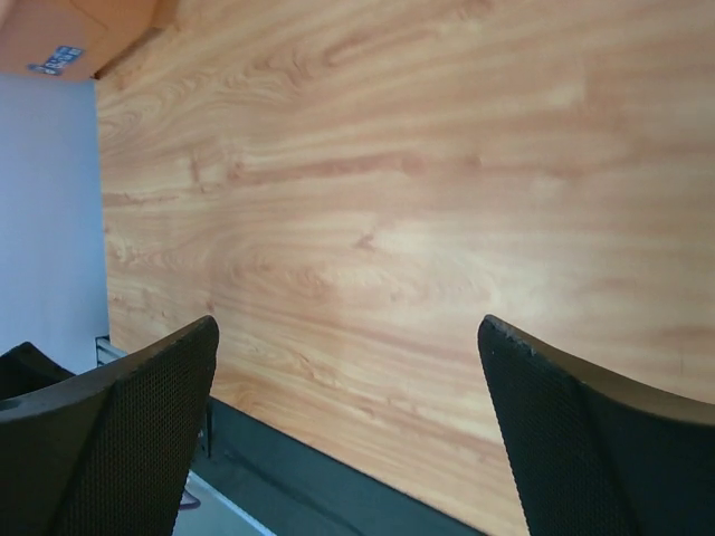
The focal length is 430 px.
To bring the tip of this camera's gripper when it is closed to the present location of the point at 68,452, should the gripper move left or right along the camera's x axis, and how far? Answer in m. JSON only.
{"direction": "left", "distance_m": 0.046}

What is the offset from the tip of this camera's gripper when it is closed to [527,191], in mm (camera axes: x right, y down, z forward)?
(109, -66, 116)

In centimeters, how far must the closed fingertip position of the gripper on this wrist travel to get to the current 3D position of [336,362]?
25.0

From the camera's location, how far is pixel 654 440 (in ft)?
0.21

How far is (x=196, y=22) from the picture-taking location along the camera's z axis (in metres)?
0.50

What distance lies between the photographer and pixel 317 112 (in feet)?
1.25

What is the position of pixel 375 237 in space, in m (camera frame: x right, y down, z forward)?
(0.019, -0.023, 0.349)

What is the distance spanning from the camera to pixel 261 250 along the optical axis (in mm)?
452

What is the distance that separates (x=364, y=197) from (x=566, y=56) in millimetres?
169

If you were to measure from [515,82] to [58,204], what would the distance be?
2.534 ft

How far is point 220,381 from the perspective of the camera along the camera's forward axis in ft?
1.73

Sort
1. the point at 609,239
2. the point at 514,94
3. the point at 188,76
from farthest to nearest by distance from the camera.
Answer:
the point at 188,76 → the point at 514,94 → the point at 609,239

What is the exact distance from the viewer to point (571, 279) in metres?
0.25

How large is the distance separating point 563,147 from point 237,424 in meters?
0.45

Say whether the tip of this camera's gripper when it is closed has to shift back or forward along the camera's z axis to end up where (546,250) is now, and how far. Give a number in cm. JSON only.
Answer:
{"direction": "forward", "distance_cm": 11.2}

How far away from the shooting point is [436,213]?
0.31 m

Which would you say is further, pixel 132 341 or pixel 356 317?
pixel 132 341

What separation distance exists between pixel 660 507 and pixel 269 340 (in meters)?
0.41

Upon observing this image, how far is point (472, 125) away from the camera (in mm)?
286

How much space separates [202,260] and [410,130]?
328 mm

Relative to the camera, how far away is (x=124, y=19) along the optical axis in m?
0.52

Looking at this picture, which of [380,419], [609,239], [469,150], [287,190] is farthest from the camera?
[287,190]

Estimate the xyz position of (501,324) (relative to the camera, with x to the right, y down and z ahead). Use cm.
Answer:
(4.6, 1.8, 13.3)

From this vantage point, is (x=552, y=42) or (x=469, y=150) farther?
(x=469, y=150)

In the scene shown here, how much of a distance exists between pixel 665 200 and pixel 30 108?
874 mm

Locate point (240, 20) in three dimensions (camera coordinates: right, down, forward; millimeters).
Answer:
(-117, -256, 447)

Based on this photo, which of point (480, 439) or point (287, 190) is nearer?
point (480, 439)
